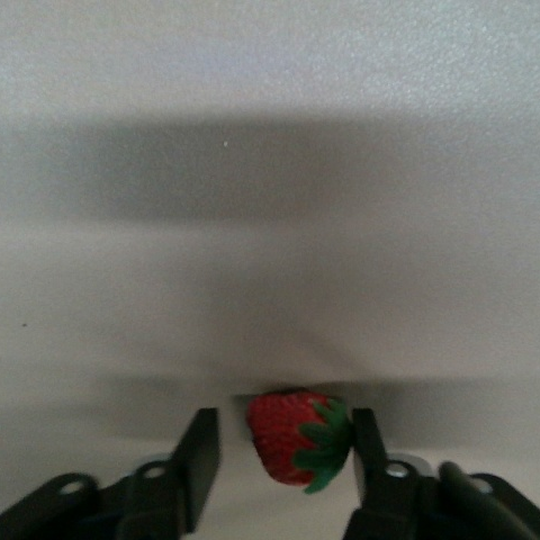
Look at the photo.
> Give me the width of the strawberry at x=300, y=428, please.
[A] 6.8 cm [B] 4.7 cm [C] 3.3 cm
C
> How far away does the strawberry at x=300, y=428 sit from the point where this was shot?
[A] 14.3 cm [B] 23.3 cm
A
